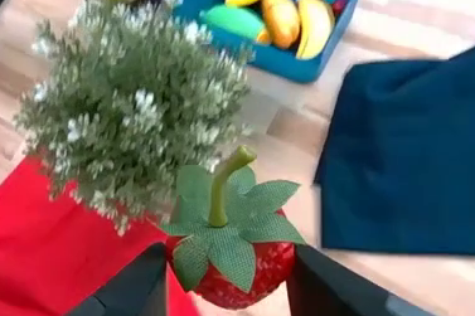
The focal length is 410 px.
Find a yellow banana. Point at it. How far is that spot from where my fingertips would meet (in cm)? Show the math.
Where the fingertips would meet: at (234, 260), depth ~ 10.9 cm
Yellow banana: at (315, 27), depth ~ 43.7 cm
Forward = object depth - fingertip depth = 43.7 - 10.9 = 32.8 cm
Right of the fingertips ~ 11.9 cm
Down from the fingertips ~ -19.4 cm
Straight-line distance = sqrt(forward**2 + right**2 + down**2) = sqrt(32.8**2 + 11.9**2 + (-19.4)**2) = 39.9 cm
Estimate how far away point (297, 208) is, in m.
0.425
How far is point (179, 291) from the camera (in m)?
0.426
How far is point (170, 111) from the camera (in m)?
0.310
